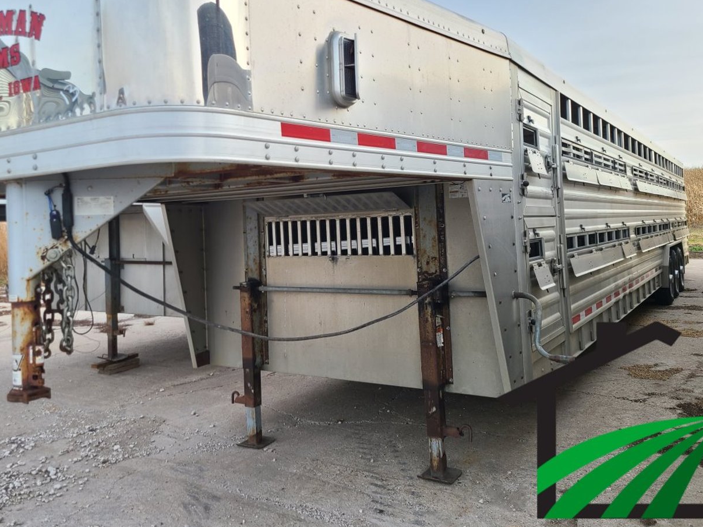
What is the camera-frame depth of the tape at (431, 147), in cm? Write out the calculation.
Edge pixels: (416, 145), (447, 150)
True span across the line of sight ≈ 14.7 cm
Apparent span = √((447 − 416)² + (150 − 145)²) = 31 px
Focal length ≈ 660 px
Depth = focal length × true span / apparent span = 660 × 14.7 / 31 = 313.0 cm
